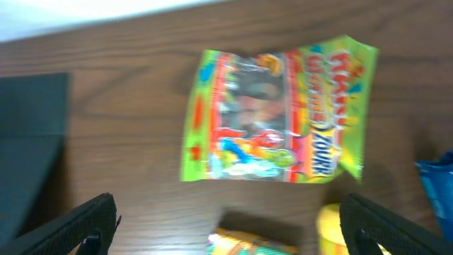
Along where the gripper points, the separation between its tips and the packet at (279, 103) is thirteen centimetres.
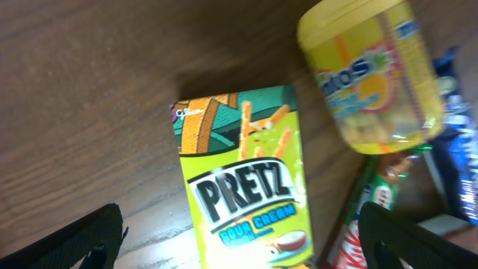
Along where the gripper points, the separation between its tips and the Oreo packet at (455, 146) is eight centimetres.
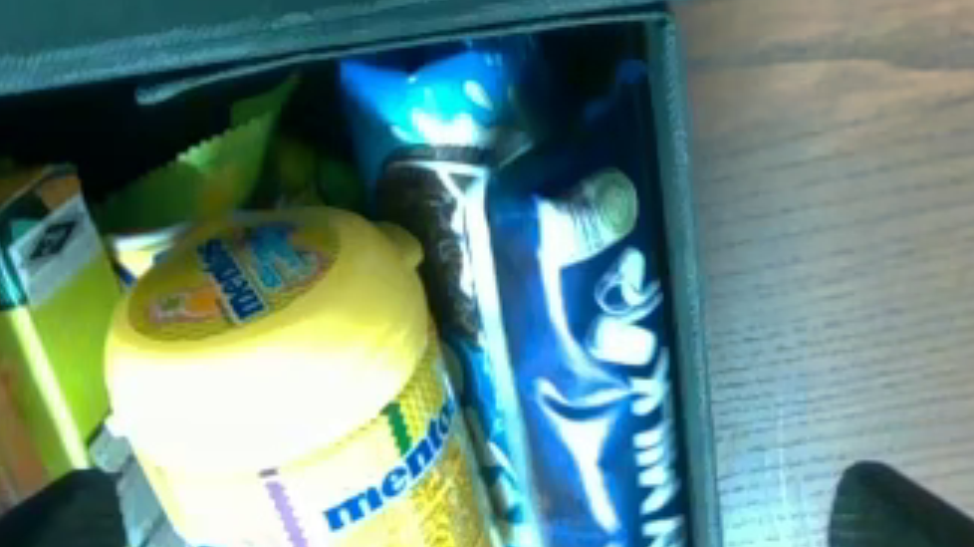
Along where the gripper points, the separation between its tips and the container at (276, 366) is five centimetres.
